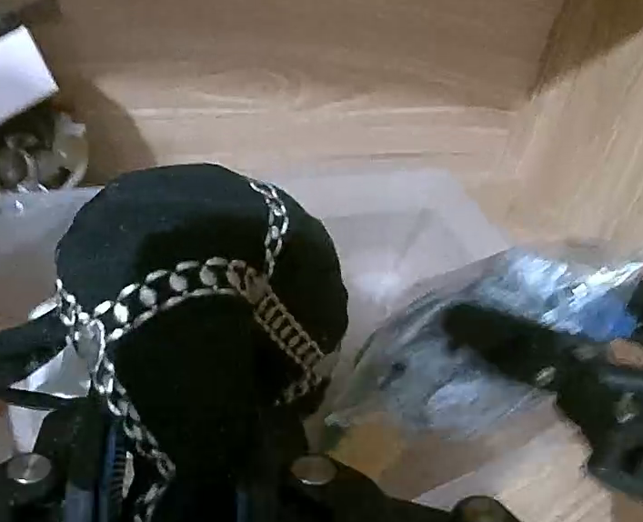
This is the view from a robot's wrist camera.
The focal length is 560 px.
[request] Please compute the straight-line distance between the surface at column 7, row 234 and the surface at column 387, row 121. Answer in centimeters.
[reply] About 31.4 centimetres
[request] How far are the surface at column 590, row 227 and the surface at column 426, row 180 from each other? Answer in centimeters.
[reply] About 24.3 centimetres
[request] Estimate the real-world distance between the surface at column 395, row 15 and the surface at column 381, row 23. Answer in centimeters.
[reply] About 1.3 centimetres
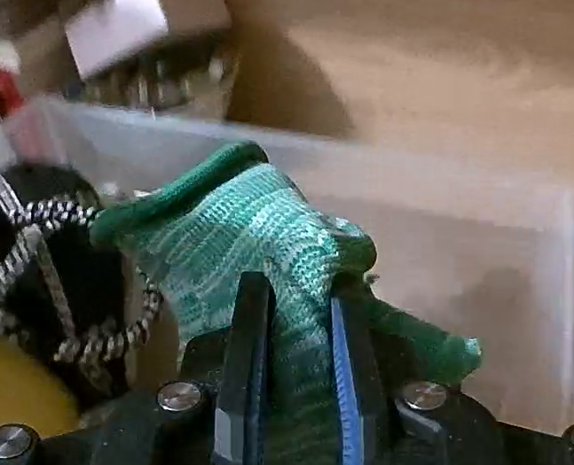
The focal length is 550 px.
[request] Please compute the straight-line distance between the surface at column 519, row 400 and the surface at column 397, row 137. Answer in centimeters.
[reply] About 19.0 centimetres
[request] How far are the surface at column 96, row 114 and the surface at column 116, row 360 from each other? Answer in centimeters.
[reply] About 12.4 centimetres
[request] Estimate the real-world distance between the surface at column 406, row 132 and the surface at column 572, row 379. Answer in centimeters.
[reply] About 22.9 centimetres
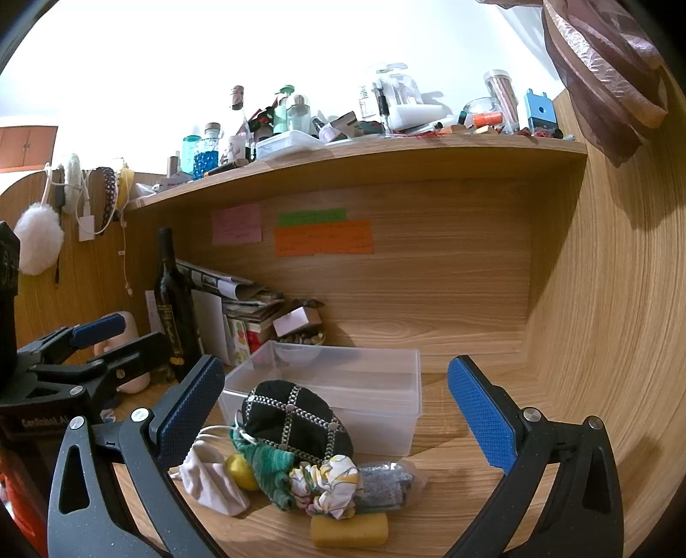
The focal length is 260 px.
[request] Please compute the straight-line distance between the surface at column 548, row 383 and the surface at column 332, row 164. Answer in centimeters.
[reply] About 45.3 centimetres
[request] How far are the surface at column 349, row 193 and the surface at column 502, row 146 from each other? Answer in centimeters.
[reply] About 30.9 centimetres
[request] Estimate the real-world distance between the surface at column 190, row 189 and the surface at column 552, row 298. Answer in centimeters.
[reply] About 57.6 centimetres
